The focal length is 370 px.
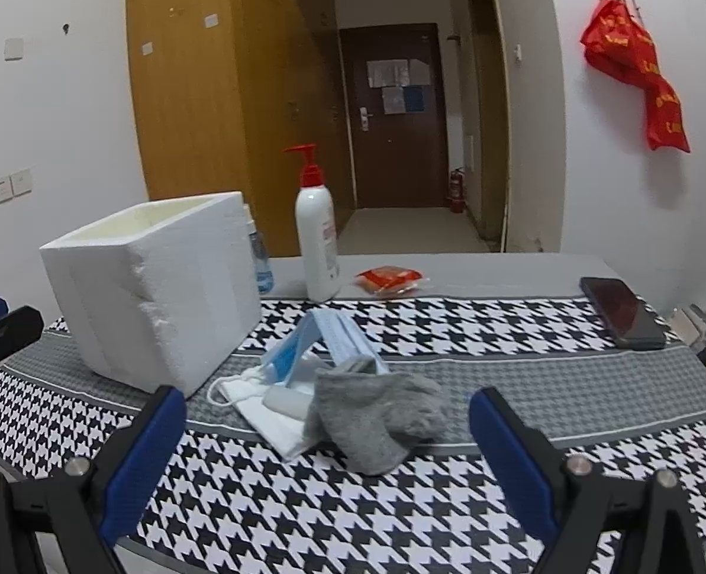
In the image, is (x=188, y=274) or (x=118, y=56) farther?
(x=118, y=56)

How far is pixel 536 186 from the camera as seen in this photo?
58.45 inches

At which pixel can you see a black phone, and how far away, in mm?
[621,310], 358 mm

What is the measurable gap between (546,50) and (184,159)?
5.344ft

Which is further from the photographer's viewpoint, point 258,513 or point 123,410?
point 123,410

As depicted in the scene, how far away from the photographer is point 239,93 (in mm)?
1288

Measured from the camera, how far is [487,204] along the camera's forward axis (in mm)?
2727

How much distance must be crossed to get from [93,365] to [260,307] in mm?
220

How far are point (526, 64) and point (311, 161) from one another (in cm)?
153.4

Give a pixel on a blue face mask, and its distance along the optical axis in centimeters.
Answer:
(352, 340), 30.6 centimeters

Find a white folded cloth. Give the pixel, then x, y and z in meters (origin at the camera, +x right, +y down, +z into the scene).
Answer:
[266, 410], at (-0.071, 0.104, 0.284)

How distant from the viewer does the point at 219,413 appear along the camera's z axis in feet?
0.953

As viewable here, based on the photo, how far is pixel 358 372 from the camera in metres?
0.247

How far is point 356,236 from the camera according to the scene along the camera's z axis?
122.19 inches

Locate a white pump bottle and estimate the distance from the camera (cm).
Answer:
(318, 240), 43.5 cm

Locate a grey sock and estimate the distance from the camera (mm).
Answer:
[373,416], 237 mm

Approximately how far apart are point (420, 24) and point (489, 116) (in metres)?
1.578

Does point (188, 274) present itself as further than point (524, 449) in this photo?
Yes

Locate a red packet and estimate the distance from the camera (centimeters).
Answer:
(387, 279), 46.6 centimeters

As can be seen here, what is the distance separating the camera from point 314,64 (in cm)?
235.8

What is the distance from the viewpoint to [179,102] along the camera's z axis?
4.343 ft

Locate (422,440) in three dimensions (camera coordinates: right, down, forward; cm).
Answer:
(5.4, 11.5, 25.3)

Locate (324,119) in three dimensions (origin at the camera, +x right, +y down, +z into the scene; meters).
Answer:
(-0.212, -1.350, 2.693)
